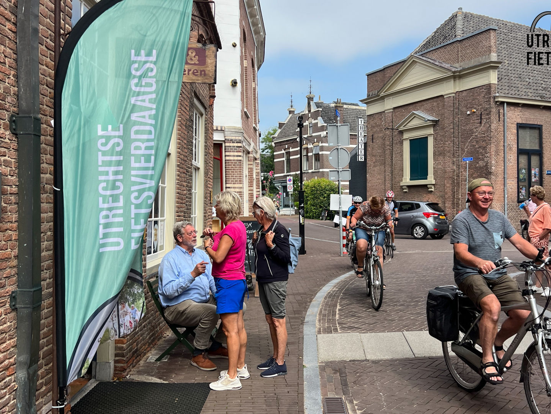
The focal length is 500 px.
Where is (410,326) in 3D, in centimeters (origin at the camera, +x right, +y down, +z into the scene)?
(173, 153, 641)

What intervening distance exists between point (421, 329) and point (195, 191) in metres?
4.77

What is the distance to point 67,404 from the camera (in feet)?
11.0

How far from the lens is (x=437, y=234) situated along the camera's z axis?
20.3 metres

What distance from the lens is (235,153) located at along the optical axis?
1610 cm

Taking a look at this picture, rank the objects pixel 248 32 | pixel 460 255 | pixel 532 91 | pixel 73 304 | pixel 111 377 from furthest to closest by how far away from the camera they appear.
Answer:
1. pixel 532 91
2. pixel 248 32
3. pixel 111 377
4. pixel 460 255
5. pixel 73 304

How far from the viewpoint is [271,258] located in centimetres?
476

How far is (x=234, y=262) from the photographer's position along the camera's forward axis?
4575 millimetres

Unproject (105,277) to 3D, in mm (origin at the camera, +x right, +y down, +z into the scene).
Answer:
(-1073, 445, 3247)

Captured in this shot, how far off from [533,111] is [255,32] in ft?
44.1

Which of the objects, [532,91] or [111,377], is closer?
[111,377]

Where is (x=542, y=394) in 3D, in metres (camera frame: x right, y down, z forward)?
(1.85, 1.30, 3.42)

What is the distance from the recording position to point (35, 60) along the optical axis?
3.36 m

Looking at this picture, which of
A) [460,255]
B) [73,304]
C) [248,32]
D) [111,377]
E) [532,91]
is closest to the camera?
[73,304]

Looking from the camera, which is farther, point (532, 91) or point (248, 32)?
point (532, 91)

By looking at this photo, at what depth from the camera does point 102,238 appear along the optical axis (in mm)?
3222

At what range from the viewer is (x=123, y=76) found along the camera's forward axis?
3302 mm

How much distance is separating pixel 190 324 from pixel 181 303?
0.74 feet

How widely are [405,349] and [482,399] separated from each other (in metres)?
1.42

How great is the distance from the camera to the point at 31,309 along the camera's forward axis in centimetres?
333

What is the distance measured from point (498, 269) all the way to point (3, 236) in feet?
11.5

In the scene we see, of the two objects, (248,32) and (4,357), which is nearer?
(4,357)

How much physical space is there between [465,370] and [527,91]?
888 inches
